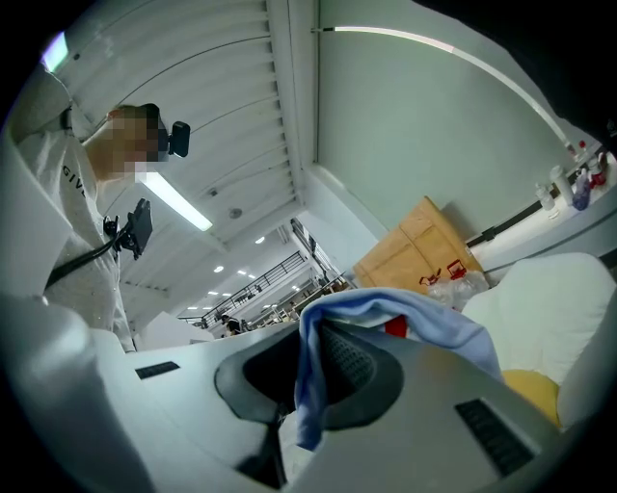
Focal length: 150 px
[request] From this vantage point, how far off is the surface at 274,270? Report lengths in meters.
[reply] about 4.57 m
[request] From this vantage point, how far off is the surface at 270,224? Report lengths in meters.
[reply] about 3.26 m
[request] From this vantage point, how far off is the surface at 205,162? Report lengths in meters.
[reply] about 1.54 m
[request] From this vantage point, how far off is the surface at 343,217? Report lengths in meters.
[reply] about 2.29 m
